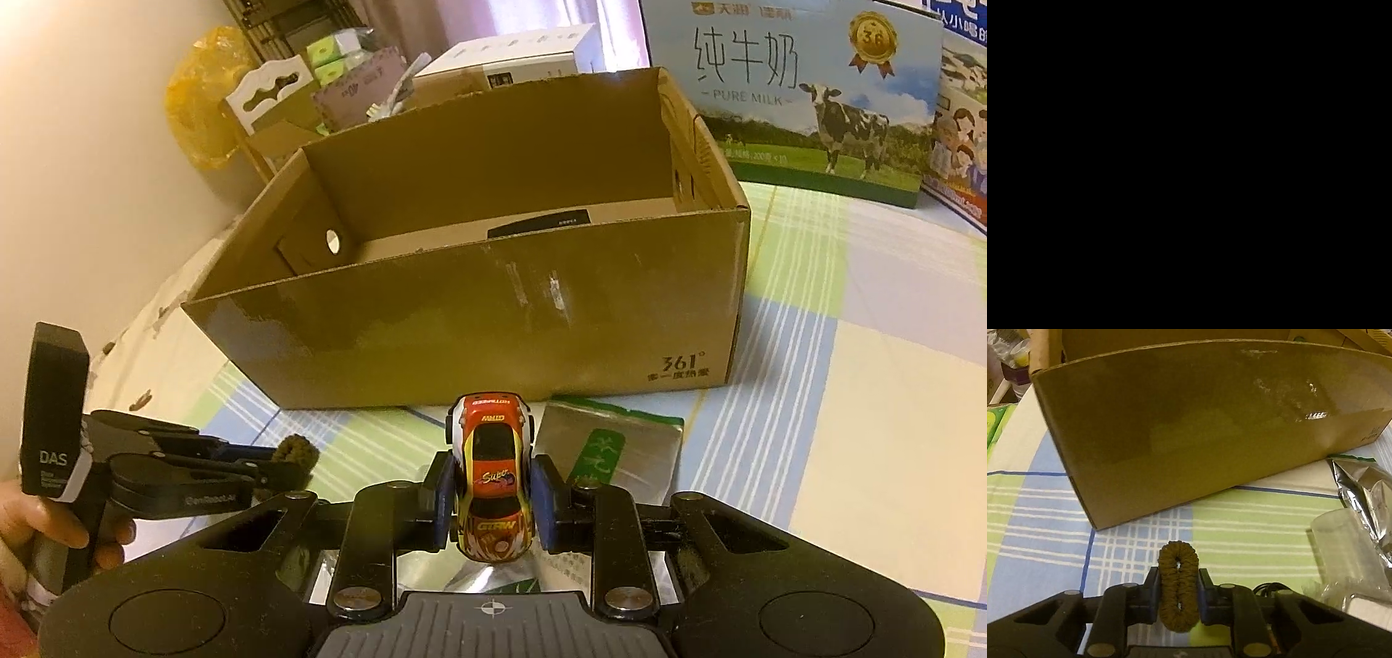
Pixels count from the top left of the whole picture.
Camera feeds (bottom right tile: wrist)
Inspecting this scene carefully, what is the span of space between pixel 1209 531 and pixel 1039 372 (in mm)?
148

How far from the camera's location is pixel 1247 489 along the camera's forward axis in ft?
0.689

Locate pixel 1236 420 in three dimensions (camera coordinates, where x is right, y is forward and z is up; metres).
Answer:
(0.024, 0.134, 0.038)

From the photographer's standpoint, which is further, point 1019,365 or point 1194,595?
point 1019,365

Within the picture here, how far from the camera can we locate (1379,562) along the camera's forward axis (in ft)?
0.492

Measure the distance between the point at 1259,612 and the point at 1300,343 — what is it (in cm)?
11.5

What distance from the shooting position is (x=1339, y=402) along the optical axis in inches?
6.17

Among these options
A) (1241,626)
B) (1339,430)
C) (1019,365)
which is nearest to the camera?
(1241,626)

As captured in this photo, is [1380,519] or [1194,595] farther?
[1380,519]

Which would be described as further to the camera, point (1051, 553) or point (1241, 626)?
point (1051, 553)

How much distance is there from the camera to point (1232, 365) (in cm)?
10.1

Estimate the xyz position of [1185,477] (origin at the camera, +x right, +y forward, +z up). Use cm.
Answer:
(-0.3, 16.1, 1.0)

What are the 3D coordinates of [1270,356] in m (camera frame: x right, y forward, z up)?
(0.036, 0.103, 0.061)

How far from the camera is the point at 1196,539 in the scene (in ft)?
0.596

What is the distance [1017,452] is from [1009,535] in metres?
0.085

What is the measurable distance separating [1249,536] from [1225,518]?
0.022m

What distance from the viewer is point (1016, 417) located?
233 millimetres

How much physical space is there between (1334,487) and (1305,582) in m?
0.101

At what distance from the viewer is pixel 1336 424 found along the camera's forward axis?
184 mm

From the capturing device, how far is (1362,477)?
20.2cm

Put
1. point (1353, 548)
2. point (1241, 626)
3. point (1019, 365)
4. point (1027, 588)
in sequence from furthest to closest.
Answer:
1. point (1019, 365)
2. point (1353, 548)
3. point (1027, 588)
4. point (1241, 626)

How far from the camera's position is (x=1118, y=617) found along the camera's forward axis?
0.074m

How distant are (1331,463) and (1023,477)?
28.4cm
